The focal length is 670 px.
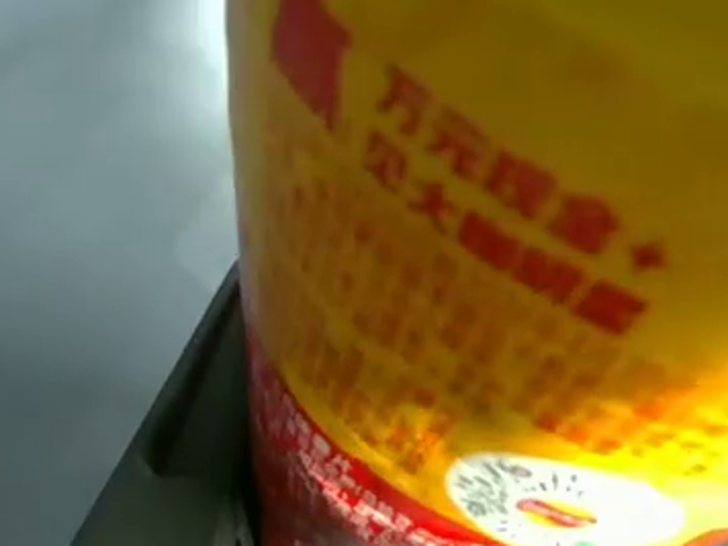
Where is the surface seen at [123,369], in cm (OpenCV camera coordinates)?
(-7.6, 3.1, 21.2)

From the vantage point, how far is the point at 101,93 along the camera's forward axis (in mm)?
273

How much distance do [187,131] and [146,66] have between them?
0.041 meters

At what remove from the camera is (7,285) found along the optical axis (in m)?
0.220

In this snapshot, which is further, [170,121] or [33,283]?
[170,121]

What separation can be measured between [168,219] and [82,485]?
0.322 ft

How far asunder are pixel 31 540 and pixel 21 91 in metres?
0.173

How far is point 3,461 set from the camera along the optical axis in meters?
0.190

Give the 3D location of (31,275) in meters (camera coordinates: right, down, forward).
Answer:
(-0.111, 0.001, 0.223)

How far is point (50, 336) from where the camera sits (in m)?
0.213

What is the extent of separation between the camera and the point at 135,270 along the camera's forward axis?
9.15 inches

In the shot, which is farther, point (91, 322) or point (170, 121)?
point (170, 121)

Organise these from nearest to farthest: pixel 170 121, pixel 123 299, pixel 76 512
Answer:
pixel 76 512, pixel 123 299, pixel 170 121

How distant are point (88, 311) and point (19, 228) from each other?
1.63 inches

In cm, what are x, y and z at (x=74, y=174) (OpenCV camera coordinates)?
(-10.7, -3.6, 24.9)

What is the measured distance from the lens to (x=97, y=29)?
0.294 metres

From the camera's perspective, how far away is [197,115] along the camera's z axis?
10.92 inches

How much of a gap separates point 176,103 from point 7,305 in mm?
109

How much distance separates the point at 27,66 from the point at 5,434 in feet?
0.511

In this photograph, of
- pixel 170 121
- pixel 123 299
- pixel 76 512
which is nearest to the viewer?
pixel 76 512

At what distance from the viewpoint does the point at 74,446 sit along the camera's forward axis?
0.196 meters

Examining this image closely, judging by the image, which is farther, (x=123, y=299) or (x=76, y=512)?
(x=123, y=299)

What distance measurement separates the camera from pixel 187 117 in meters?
0.276
